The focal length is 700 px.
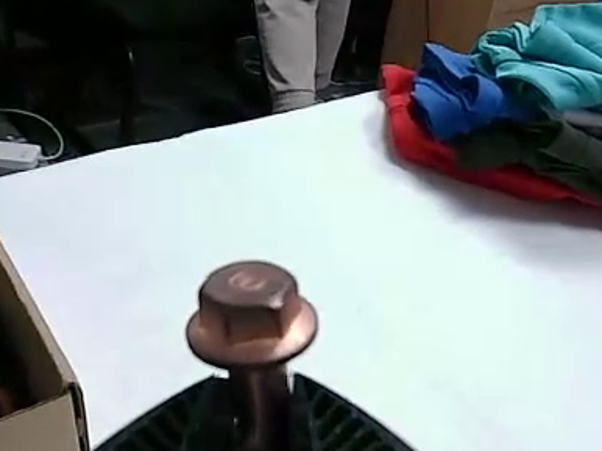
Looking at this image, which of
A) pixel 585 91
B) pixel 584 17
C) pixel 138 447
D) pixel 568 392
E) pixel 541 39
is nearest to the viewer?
pixel 138 447

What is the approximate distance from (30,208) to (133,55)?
5.053 ft

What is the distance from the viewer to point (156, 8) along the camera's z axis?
184.7 cm

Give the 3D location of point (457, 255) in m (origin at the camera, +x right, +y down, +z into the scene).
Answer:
(0.092, 0.018, 0.417)

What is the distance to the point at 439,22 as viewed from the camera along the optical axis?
2.315 meters

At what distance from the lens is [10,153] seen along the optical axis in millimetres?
1927

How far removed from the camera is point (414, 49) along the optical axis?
7.994 ft

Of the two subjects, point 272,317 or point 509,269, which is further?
point 509,269

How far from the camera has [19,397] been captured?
27.3 centimetres

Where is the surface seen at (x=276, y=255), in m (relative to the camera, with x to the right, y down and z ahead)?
(-0.014, 0.017, 0.399)

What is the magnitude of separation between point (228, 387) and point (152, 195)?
324 mm

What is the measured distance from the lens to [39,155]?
6.435 ft

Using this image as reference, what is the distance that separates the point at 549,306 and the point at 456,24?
202.5 cm

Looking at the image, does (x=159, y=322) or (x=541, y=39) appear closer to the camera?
(x=159, y=322)

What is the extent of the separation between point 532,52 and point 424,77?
9.9cm

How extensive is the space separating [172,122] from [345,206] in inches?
77.09

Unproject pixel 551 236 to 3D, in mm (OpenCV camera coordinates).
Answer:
(155, 7, 444)

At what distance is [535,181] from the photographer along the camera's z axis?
18.13 inches

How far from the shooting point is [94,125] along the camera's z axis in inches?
86.34

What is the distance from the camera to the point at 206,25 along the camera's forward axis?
6.390ft

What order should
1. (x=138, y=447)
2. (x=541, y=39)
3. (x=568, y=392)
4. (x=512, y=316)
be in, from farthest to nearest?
(x=541, y=39) > (x=512, y=316) > (x=568, y=392) > (x=138, y=447)

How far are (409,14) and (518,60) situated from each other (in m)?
2.039

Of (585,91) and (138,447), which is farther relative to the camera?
(585,91)
